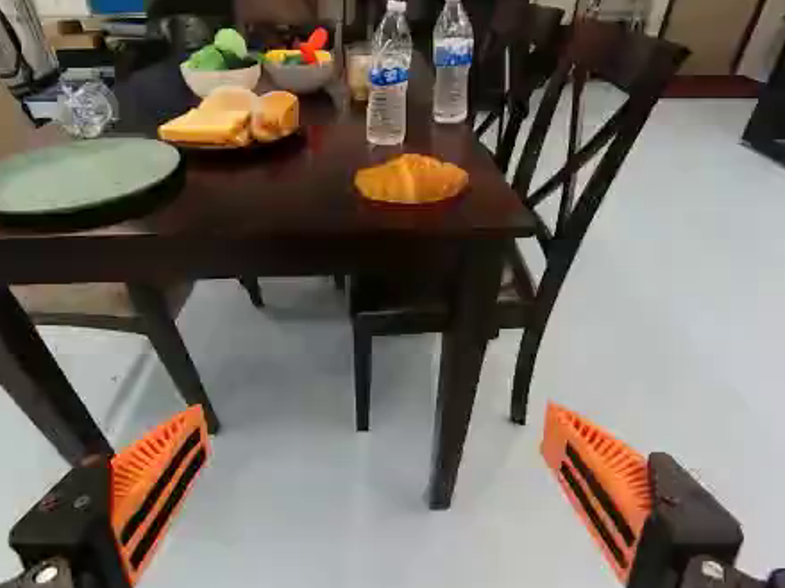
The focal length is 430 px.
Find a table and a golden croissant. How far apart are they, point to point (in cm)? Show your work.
Table: at (267, 233), depth ≈ 48.9 cm
Golden croissant: at (413, 179), depth ≈ 51.3 cm
Offset across the image ≈ 18.2 cm
Depth offset = 51.3 - 48.9 = 2.4 cm
Total distance = sqrt(offset across the image^2 + depth offset^2) = sqrt(18.2^2 + 2.4^2) = 18.4 cm
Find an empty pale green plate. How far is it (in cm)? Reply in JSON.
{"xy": [75, 176], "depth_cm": 59.0}
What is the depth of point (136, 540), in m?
0.128
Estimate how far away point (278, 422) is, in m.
1.103
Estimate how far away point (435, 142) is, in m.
0.712
